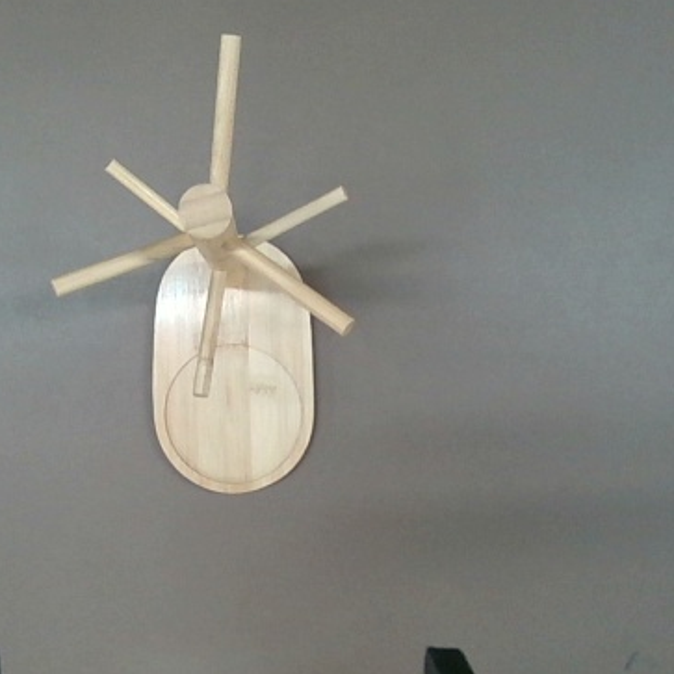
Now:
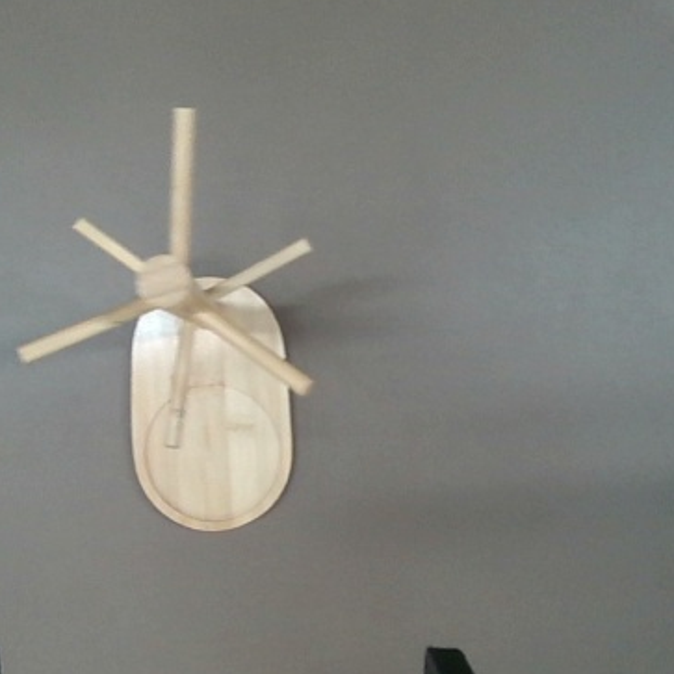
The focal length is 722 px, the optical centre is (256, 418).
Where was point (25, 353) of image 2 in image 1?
[56, 285]
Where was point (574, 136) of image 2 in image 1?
[612, 102]
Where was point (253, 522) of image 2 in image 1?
[271, 486]
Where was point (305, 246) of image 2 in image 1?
[341, 195]
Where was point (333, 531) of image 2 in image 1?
[352, 498]
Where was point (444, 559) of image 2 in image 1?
[464, 530]
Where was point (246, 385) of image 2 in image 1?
[269, 345]
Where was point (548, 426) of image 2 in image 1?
[574, 398]
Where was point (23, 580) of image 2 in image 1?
[37, 537]
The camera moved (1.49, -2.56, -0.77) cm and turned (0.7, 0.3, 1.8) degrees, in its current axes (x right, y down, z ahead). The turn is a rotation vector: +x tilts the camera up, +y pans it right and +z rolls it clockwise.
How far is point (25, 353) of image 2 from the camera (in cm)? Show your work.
Match in image 1: (56, 285)
Lens distortion: small
Corrected for the turn = (56, 285) rotated by (-0.7, -0.3, -1.8) degrees = (48, 300)
Parallax in y = 300 − 353 = -53 px
Pixels from centre = 300 − 418 = -118 px
Depth = (focal length × move down − pixels from centre × move ahead) / parallax = (722 × (-2.56) − (-118) × (-0.77)) / (-53) = (-1848.32 − 90.86) / (-53) = -1939.18 / (-53) = 36.6 cm
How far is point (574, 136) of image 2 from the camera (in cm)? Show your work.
Match in image 1: (612, 102)
Lens distortion: small
Corrected for the turn = (612, 102) rotated by (-0.7, -0.3, -1.8) degrees = (596, 102)
Parallax in y = 102 − 136 = -34 px
Pixels from centre = 102 − 418 = -316 px
Depth = (focal length × move down − pixels from centre × move ahead) / parallax = (722 × (-2.56) − (-316) × (-0.77)) / (-34) = (-1848.32 − 243.32) / (-34) = -2091.64 / (-34) = 61.5 cm
